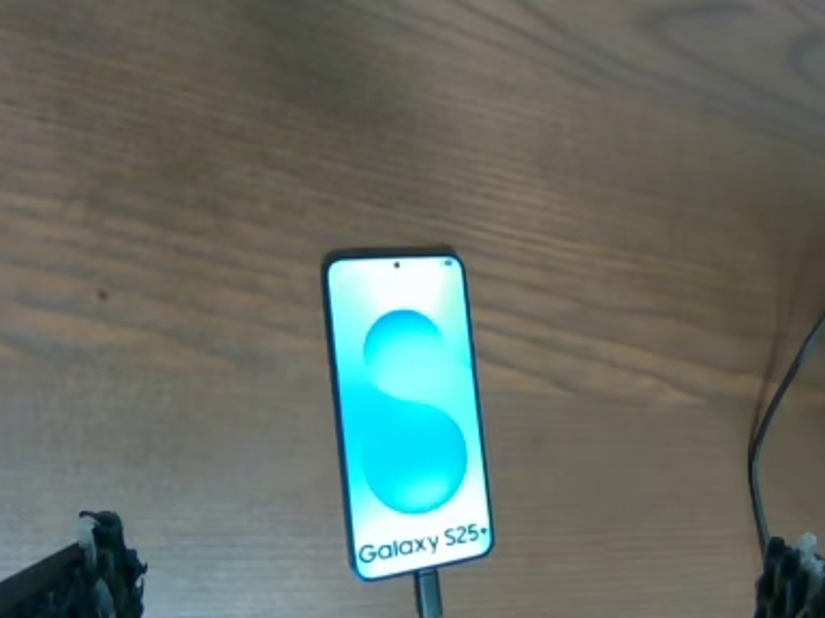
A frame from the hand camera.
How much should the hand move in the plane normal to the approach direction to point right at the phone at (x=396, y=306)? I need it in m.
left: 0.028m and down: 0.065m
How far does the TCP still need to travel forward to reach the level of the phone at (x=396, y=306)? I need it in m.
around 0.249m
